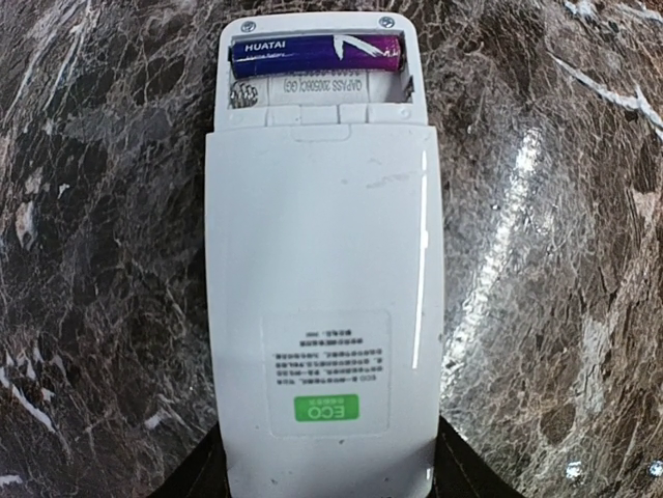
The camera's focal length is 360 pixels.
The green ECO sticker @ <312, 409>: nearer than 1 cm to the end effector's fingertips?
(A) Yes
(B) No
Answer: B
